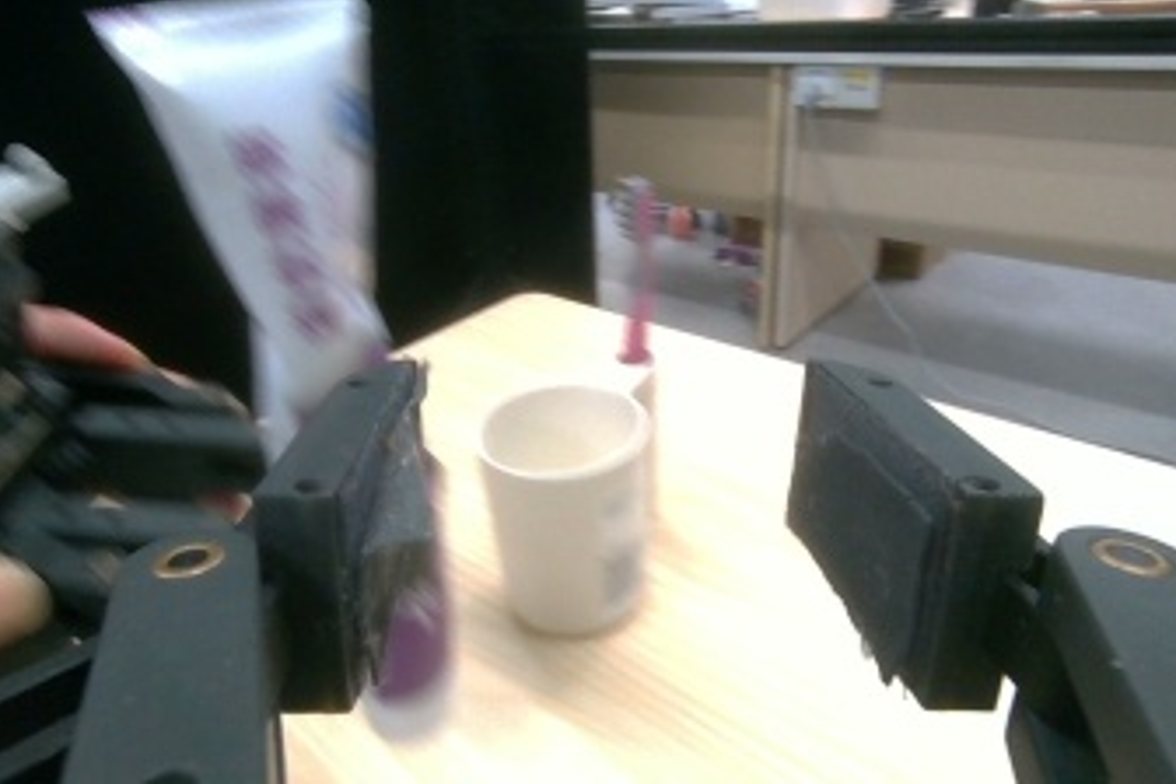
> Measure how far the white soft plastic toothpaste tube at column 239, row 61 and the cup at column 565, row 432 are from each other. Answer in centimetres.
They're about 26.6 centimetres apart.
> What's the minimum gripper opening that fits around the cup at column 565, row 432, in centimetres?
I'd put it at 6.8 centimetres.
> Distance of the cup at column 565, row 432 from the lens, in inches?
Somewhere near 14.8 inches.
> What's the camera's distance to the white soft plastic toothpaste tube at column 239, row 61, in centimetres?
I'd estimate 13.2 centimetres.
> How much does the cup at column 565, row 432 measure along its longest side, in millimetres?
Maybe 113 millimetres.
